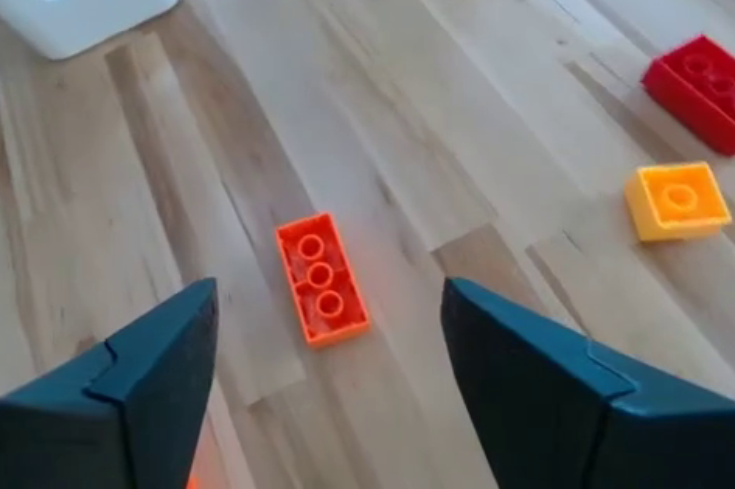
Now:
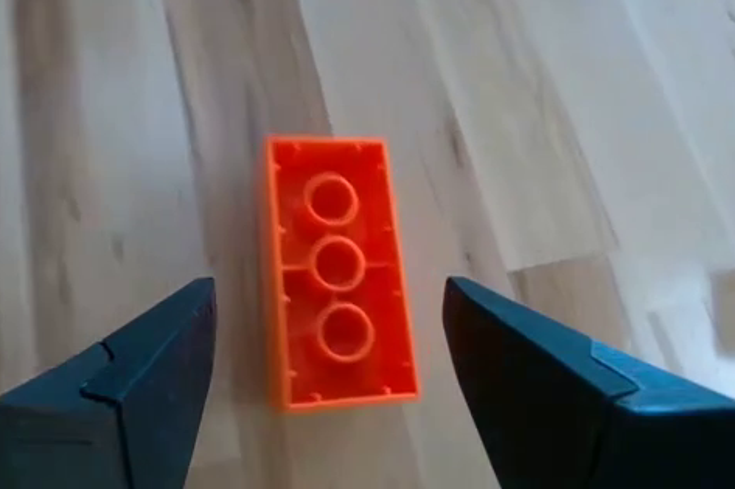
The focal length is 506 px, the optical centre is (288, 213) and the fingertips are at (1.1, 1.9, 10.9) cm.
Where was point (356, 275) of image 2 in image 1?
[329, 277]
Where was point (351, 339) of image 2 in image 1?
[333, 306]
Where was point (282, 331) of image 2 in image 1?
[300, 313]
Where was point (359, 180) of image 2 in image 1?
[322, 234]
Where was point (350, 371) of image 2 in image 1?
[336, 321]
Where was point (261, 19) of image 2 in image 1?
[268, 166]
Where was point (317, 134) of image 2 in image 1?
[300, 218]
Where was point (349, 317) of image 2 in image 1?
[330, 297]
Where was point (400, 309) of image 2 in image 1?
[352, 286]
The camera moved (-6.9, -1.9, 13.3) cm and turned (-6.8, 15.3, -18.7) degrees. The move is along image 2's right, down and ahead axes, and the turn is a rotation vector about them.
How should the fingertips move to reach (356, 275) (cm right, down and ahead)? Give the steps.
Same point in image 1: (329, 277)
Lens distortion: small
Corrected for the turn = (329, 277) rotated by (6.8, -15.3, 18.7) degrees = (182, 206)
Shift in x = 182 - 356 = -174 px
Pixels from centre = 182 - 288 = -106 px
Depth = (focal length * move right - pixels from centre * move ahead) / shift = (506 * (-6.9) - (-106) * 13.3) / (-174) = (-3491.4 - (-1409.8)) / (-174) = -2081.6 / (-174) = 12.0 cm
Right of the camera = (x - centre x) * depth / focal length = (356 - 288) * 12.0 / 506 = 1.6 cm
Down from the camera = (y - centre y) * depth / focal length = (275 - 213) * 12.0 / 506 = 1.5 cm
Offset = (right, down, depth) - fingertips = (1.6, 1.5, 12.0) - (1.1, 1.9, 10.9) = (0.5, -0.4, 1.1) cm
Is that point where the fingertips would close? maybe
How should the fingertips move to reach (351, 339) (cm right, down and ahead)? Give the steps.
Same point in image 1: (333, 306)
Lens distortion: small
Corrected for the turn = (333, 306) rotated by (6.8, -15.3, 18.7) degrees = (177, 234)
Shift in x = 177 - 351 = -174 px
Pixels from centre = 177 - 288 = -111 px
Depth = (focal length * move right - pixels from centre * move ahead) / shift = (506 * (-6.9) - (-111) * 13.3) / (-174) = (-3491.4 - (-1476.3)) / (-174) = -2015.1 / (-174) = 11.6 cm
Right of the camera = (x - centre x) * depth / focal length = (351 - 288) * 11.6 / 506 = 1.4 cm
Down from the camera = (y - centre y) * depth / focal length = (339 - 213) * 11.6 / 506 = 2.9 cm
Offset = (right, down, depth) - fingertips = (1.4, 2.9, 11.6) - (1.1, 1.9, 10.9) = (0.3, 1.0, 0.7) cm
Is that point where the fingertips would close? maybe
